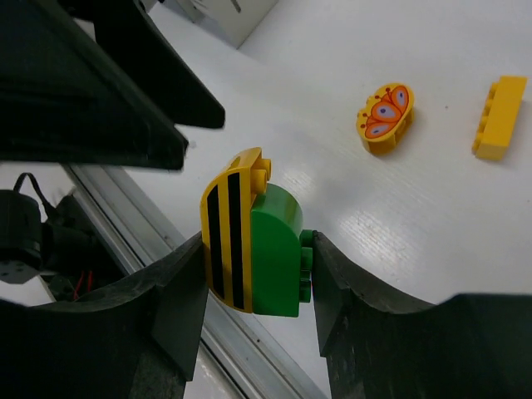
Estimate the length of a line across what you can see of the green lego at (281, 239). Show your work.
Physical span ≈ 5.2 cm
Opposite edges: (281, 188), (281, 315)
Span in the image = 315 - 188 = 127 px
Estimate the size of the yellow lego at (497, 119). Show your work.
Physical span ≈ 7.0 cm
Opposite edges: (486, 159), (511, 76)
Span in the image = √((511 - 486)² + (159 - 76)²) = 87 px
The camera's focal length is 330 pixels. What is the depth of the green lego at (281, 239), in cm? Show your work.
Distance = focal length · physical span / span in the image = 330 · 5.2 / 127 = 13.5 cm
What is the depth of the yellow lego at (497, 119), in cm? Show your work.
Distance = focal length · physical span / span in the image = 330 · 7.0 / 87 = 26.6 cm
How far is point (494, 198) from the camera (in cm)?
27.5
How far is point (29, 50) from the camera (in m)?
0.103
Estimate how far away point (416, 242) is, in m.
0.290
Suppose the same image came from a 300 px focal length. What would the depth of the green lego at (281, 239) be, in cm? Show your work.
Distance = focal length · physical span / span in the image = 300 · 5.2 / 127 = 12.3 cm
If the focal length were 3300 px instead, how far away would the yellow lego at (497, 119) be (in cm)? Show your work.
Distance = focal length · physical span / span in the image = 3300 · 7.0 / 87 = 265.5 cm
